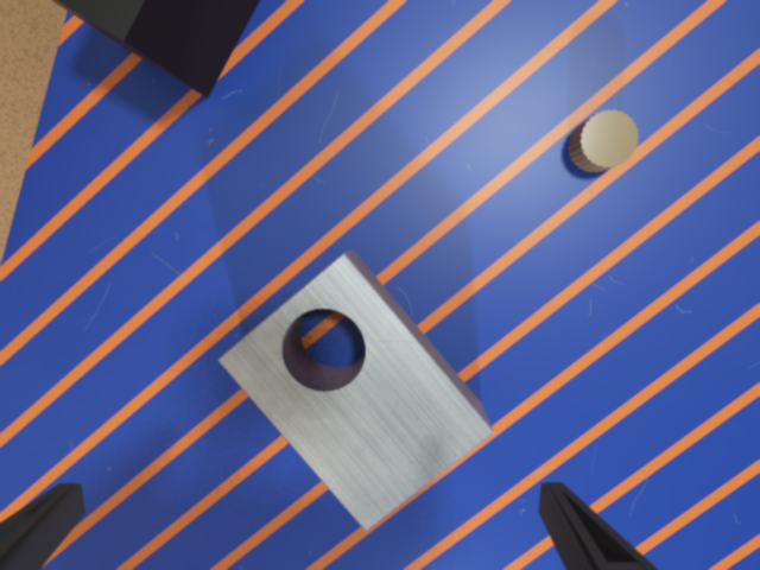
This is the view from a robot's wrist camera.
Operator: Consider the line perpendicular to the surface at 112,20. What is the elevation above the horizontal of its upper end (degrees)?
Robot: 90°.
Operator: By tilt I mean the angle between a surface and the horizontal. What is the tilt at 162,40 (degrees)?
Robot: 90°.
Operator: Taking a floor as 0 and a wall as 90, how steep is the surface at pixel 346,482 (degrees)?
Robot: 0°.
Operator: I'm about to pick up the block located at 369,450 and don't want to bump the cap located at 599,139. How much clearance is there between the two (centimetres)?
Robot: 8.3 centimeters.
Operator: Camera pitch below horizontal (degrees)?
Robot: 83°.
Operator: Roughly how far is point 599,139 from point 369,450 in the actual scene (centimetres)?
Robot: 13.0 centimeters.
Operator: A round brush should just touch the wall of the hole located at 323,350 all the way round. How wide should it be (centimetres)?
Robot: 2.8 centimeters.
